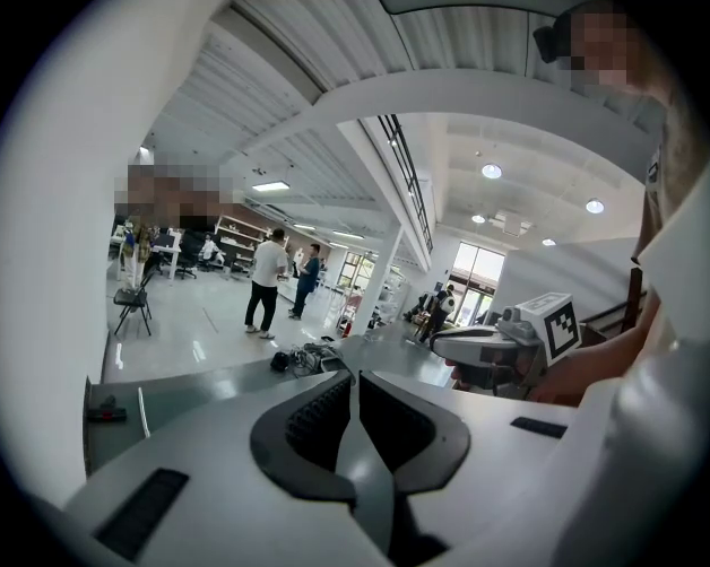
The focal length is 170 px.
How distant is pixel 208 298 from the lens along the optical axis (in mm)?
2876

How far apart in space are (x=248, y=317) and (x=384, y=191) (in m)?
2.875

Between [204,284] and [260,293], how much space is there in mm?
2531

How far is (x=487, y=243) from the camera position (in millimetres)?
6359

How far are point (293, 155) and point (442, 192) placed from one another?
5.829m

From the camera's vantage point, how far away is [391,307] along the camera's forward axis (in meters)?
4.865

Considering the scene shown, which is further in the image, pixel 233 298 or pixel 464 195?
pixel 464 195

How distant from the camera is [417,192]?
3.883 meters

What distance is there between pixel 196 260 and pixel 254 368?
4085 mm

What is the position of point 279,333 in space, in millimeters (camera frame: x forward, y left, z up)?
(2796, 1323, -883)

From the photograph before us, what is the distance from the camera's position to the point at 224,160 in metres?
2.626

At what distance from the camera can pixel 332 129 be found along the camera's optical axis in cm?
130.3

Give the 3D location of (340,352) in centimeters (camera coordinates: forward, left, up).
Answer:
(236.5, 20.5, -101.0)

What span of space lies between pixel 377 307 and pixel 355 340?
4.132 ft

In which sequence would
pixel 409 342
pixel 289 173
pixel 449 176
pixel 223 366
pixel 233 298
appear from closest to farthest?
pixel 223 366 < pixel 289 173 < pixel 233 298 < pixel 409 342 < pixel 449 176

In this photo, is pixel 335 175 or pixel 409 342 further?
pixel 409 342

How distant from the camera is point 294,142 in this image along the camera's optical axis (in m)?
1.976

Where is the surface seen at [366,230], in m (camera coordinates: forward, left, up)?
(5.045, -0.358, 1.595)

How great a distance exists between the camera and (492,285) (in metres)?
6.333

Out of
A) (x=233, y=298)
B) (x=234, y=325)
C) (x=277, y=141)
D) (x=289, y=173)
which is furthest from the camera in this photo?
(x=233, y=298)

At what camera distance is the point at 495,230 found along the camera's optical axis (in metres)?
5.978

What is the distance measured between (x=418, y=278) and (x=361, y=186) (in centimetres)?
547.4
